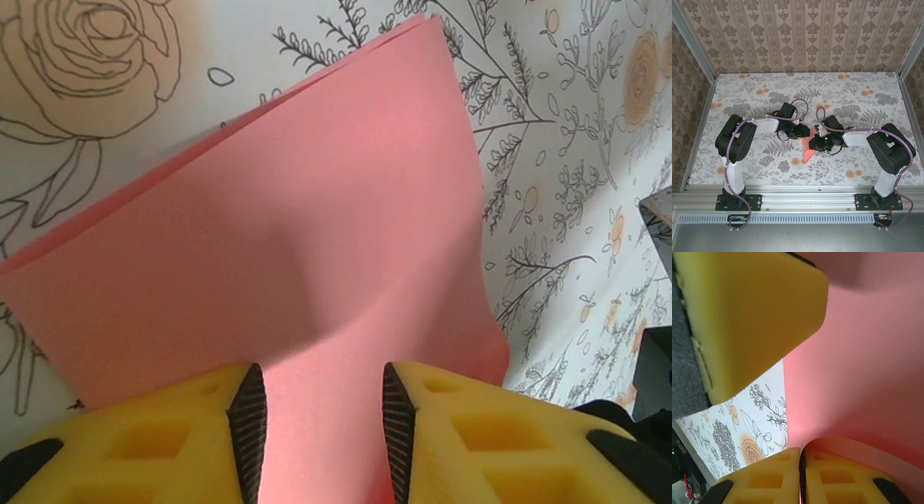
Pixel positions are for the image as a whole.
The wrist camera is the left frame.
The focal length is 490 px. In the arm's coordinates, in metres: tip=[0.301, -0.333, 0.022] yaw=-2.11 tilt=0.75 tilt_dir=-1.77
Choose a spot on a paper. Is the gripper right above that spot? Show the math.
Paper: pixel (284, 191)
Spot straight below the gripper: (296, 366)
Offset right in the picture ≈ -0.001 m
Offset up in the picture ≈ 0.038 m
Picture right, in the arm's axes = (cos(yaw), sin(yaw)) = (cos(-2.11), sin(-2.11)) = (-0.513, -0.858)
Picture up, in the arm's axes = (-sin(yaw), cos(yaw)) = (0.858, -0.513)
Move = offset right * picture right + offset up * picture up = -0.001 * (-0.513, -0.858) + 0.038 * (0.858, -0.513) = (0.033, -0.019) m
Target = tip + move = (0.301, -0.333) + (0.033, -0.019) = (0.334, -0.352) m
Length of the move = sqrt(0.033^2 + (-0.019)^2) = 0.038 m
Lined up (within 0.02 m)? 0.038 >= 0.02, so no
